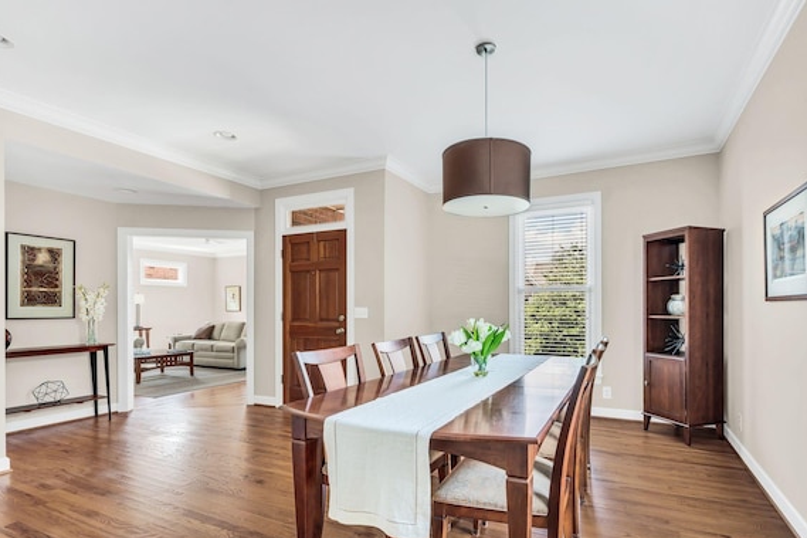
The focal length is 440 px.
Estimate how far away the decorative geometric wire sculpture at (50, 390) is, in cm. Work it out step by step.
Opposite edges: (31, 393), (68, 390)
Actual span ≈ 37.5 cm
Span in the image = sqrt((68 - 31)^2 + (393 - 390)^2) = 37 px
Distance = focal length * actual span / span in the image = 440 * 37.5 / 37 = 445.9 cm
